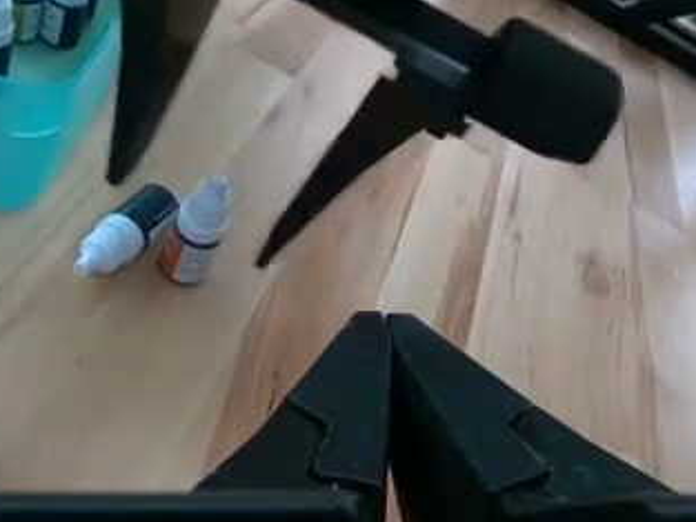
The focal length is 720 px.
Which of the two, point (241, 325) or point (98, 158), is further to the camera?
point (98, 158)

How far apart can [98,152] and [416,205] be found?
0.528ft

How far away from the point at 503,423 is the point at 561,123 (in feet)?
0.457

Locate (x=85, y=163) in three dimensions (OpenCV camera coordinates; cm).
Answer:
(-10.9, -4.1, 29.5)

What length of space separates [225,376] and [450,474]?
0.195 meters

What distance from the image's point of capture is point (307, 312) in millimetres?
295

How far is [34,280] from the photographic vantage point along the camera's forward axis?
0.249 meters

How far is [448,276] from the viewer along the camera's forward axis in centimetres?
34.9

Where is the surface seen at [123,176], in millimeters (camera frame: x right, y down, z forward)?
(-76, -29, 239)

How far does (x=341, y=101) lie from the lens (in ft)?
1.352

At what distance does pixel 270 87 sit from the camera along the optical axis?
39.3 cm

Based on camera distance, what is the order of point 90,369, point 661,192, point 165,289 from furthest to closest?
point 661,192 → point 165,289 → point 90,369

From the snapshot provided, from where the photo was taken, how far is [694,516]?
36 mm

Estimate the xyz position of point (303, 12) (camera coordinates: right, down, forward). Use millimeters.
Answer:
(-29, -164, 466)

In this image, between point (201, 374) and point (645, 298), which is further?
point (645, 298)

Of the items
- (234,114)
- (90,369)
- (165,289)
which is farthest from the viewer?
(234,114)

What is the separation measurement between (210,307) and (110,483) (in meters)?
0.079

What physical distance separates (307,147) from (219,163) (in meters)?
0.056

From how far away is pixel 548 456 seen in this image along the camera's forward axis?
0.065m

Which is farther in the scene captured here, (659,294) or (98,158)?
(659,294)

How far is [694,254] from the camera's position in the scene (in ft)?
1.545

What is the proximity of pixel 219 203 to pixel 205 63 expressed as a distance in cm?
15.1

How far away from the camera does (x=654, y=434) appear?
13.25 inches
